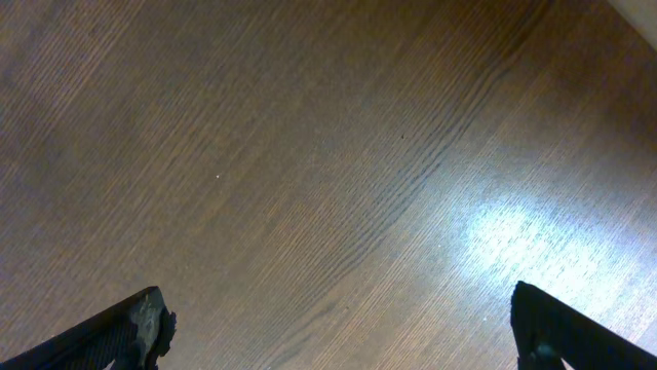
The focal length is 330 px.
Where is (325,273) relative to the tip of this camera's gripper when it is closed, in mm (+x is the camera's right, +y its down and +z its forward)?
(1, 45, 200)

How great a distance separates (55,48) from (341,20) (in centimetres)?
22.6

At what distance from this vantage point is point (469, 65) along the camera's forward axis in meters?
0.294

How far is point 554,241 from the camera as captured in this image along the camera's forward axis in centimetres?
31.8

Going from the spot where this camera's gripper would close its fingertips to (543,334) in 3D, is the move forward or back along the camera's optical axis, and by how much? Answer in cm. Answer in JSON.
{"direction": "back", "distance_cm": 2.0}

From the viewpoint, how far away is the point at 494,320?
0.318 metres

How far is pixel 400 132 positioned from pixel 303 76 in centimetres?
9.6

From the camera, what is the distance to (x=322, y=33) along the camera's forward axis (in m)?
0.277

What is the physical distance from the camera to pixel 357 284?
0.299 m

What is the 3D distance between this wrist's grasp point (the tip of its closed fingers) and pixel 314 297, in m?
0.212

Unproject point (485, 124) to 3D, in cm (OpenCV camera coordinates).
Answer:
(14.4, -5.3, 30.0)

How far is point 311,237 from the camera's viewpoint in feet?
0.955

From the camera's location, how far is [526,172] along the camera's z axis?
308 mm

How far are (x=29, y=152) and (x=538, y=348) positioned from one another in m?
0.343

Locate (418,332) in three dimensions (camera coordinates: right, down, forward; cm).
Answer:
(8.7, 13.9, 31.0)

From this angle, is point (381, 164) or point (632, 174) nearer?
point (381, 164)

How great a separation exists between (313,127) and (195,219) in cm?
12.5

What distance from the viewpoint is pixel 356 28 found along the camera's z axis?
280 mm

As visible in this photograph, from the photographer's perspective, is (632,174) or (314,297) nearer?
(314,297)

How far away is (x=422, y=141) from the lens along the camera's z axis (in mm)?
295

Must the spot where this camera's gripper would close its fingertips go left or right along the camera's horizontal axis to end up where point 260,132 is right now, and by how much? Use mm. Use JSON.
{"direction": "left", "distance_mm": 54}

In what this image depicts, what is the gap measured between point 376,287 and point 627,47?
0.323 m

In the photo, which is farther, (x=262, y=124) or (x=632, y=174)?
(x=632, y=174)

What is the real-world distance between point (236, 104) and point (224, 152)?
41 mm

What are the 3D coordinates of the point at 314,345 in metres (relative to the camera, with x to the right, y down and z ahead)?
(-0.010, 0.146, 0.300)
